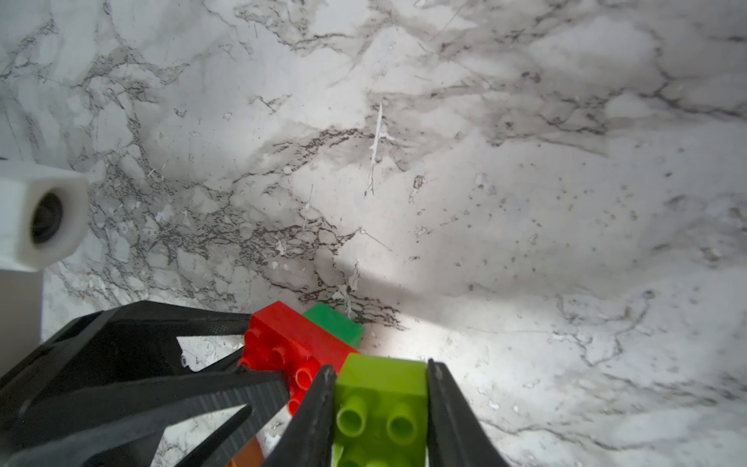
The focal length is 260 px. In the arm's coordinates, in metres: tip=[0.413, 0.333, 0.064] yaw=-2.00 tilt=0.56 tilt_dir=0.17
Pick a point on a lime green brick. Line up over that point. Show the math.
Lime green brick: at (379, 386)
Spot straight below the gripper: (377, 381)
Gap right in the picture ≈ 0.006 m
Gap up in the picture ≈ 0.008 m
Picture right, in the arm's axes = (cos(yaw), sin(yaw)) = (cos(-2.00), sin(-2.00)) = (-0.416, -0.909)
Picture up, in the arm's axes = (-sin(yaw), cos(yaw)) = (0.909, -0.416)
Move = gap right * picture right + gap up * picture up = 0.006 * (-0.416, -0.909) + 0.008 * (0.909, -0.416) = (0.005, -0.009) m
Goal = tip + move = (0.413, 0.333) + (0.005, -0.009) = (0.418, 0.324) m
Distance to move = sqrt(0.005^2 + (-0.009)^2) = 0.010 m
Lined up to begin with (within 0.02 m)? 0.010 < 0.02, so yes
